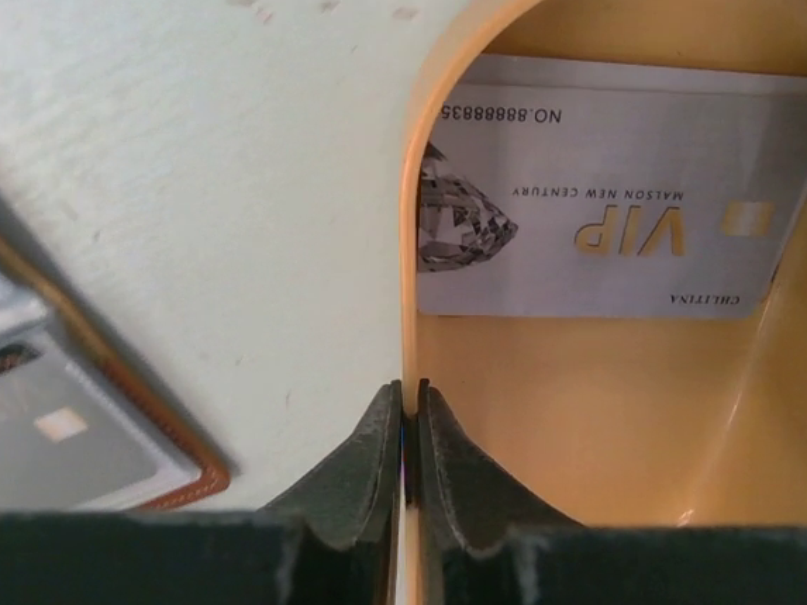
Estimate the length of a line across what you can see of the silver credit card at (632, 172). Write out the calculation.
Actual span: about 6.2 cm
Edges: (623, 317), (640, 66)
Span in pixels = sqrt((640 - 623)^2 + (317 - 66)^2) = 252 px
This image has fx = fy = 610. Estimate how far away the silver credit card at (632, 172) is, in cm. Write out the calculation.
Distance from the camera = focal length * actual span / span in pixels = 610 * 6.2 / 252 = 15.0 cm
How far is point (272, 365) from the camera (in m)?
0.17
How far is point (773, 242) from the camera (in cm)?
15.1
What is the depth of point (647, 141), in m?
0.14
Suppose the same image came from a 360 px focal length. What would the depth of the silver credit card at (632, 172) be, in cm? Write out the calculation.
Distance from the camera = focal length * actual span / span in pixels = 360 * 6.2 / 252 = 8.9 cm
